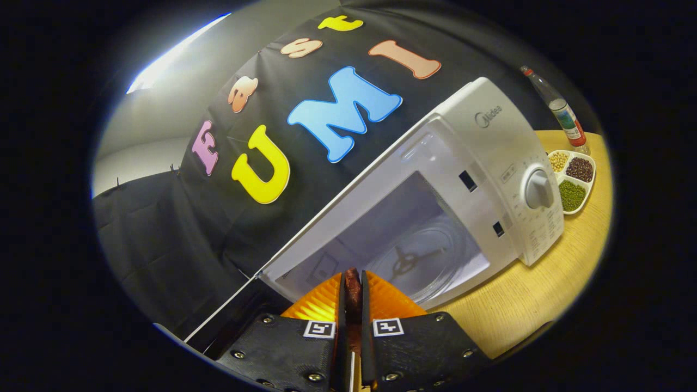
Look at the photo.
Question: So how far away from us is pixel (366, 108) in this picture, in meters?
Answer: 0.516

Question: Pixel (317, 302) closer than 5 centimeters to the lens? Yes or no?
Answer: no

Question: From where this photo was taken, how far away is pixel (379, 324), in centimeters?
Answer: 6.2

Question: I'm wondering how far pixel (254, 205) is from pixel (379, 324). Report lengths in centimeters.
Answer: 78.4

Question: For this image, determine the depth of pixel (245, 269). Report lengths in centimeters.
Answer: 74.7

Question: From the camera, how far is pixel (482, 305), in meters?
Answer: 0.149

